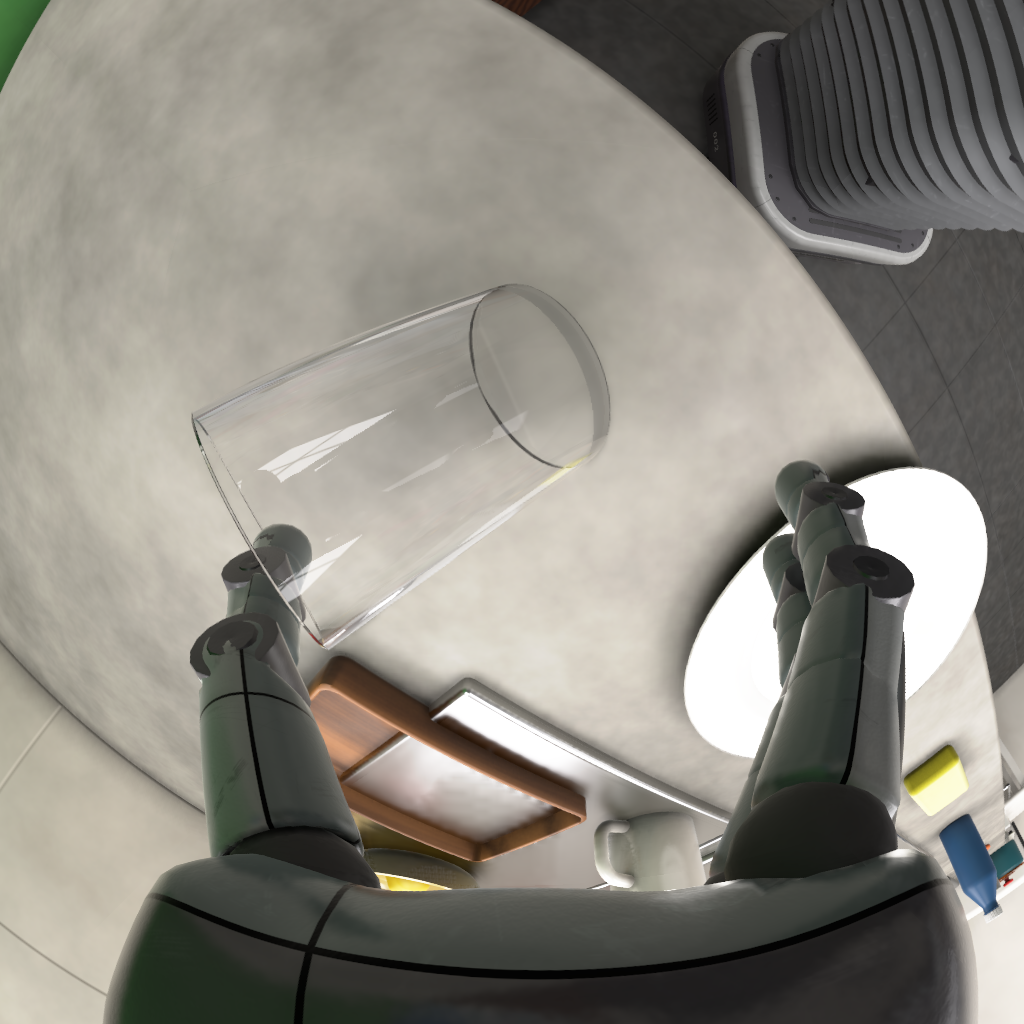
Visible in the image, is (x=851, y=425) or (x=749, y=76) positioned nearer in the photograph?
(x=851, y=425)

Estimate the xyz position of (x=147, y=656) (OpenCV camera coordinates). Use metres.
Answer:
(-0.302, 0.120, 0.300)

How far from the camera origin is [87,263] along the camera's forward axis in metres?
0.17

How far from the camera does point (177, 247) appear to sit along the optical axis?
0.552 feet

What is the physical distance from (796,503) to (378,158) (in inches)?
7.77

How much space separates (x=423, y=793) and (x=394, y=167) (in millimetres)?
398

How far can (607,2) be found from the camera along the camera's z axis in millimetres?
629

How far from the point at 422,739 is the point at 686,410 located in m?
0.23

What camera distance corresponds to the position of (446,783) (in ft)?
1.02

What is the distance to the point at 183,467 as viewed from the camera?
0.22 m

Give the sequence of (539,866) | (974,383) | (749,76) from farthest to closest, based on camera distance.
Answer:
(974,383), (749,76), (539,866)

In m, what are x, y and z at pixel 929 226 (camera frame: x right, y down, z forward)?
(0.724, -0.495, 0.489)

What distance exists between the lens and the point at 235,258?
0.17 m

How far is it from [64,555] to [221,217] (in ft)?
0.99

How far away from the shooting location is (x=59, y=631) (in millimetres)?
309

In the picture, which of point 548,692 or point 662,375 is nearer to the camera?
point 662,375

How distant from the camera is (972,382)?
943 millimetres

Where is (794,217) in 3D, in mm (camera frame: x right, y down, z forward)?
(516, -538, 645)

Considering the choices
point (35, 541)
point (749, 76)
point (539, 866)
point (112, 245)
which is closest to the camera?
point (112, 245)

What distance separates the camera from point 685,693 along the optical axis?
24.8 cm

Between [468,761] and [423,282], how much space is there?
269 millimetres

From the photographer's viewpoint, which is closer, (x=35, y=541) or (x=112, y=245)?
(x=112, y=245)

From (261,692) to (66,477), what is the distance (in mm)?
322
